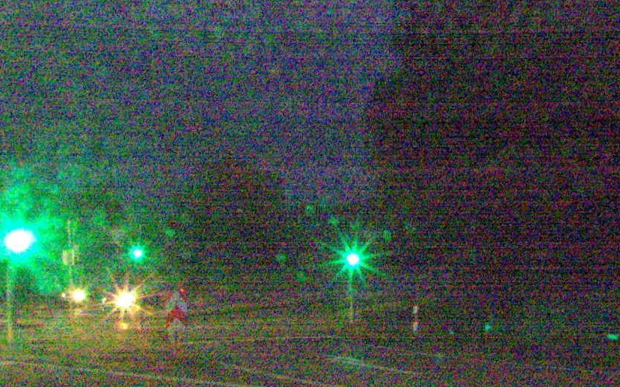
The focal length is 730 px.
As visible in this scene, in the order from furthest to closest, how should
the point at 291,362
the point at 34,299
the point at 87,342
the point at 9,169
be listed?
the point at 34,299 > the point at 9,169 > the point at 87,342 > the point at 291,362

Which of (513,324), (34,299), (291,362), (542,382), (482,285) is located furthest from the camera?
(34,299)

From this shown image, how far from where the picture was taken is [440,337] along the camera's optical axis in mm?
19961

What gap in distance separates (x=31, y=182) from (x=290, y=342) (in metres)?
46.1

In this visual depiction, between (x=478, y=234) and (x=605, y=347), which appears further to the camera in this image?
(x=478, y=234)

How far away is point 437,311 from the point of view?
26.3 meters

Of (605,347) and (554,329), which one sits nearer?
(605,347)

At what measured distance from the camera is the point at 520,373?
12877 mm

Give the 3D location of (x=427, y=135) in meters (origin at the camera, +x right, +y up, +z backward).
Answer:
(3.76, 1.76, -23.43)

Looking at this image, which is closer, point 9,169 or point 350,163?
point 9,169

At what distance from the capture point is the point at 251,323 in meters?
28.8

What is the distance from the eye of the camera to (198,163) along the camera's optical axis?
70755 mm

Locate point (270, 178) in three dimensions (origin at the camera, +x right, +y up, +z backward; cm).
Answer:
(-357, 126, -7163)

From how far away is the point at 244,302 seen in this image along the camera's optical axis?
4365 cm

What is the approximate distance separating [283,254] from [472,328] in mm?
51164

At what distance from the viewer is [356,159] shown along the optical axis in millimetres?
26954

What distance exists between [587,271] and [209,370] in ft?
36.2

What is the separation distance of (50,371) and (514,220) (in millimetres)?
14749

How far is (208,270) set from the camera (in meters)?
63.0

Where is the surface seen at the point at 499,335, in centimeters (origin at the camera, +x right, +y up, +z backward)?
(545, -391, -2040)

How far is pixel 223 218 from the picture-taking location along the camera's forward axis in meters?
72.6

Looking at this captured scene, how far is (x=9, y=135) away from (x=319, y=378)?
11258 mm

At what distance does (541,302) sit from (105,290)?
2934 cm
